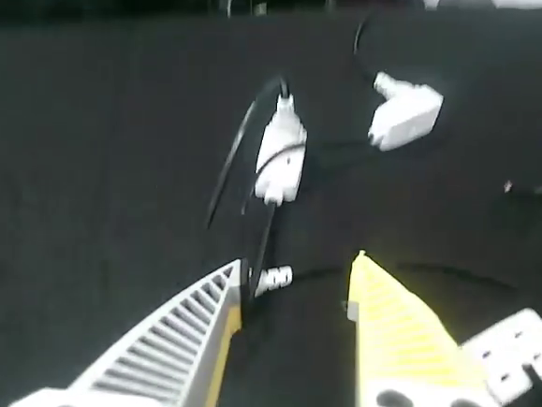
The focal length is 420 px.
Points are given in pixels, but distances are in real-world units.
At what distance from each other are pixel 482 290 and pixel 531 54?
0.821 feet

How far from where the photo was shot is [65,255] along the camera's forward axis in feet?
0.830

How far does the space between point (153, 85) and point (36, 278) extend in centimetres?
17.3

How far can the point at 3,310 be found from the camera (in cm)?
23.4

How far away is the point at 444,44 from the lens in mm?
384

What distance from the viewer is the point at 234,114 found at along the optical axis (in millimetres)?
325

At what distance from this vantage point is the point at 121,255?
0.254 m

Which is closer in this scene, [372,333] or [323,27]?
[372,333]

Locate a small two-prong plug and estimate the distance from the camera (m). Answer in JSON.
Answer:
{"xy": [272, 277], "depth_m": 0.238}

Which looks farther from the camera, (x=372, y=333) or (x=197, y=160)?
(x=197, y=160)

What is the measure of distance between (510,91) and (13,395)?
39.8cm

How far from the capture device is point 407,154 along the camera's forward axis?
306mm

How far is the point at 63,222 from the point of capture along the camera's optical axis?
0.872 feet

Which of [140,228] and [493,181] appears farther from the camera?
[493,181]

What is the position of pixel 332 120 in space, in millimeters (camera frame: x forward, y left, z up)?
(324, -47, 64)

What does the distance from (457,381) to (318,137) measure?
24.7 cm

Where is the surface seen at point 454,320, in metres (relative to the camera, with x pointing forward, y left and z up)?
(0.238, -0.101, -0.064)

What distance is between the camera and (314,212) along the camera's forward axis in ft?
0.902
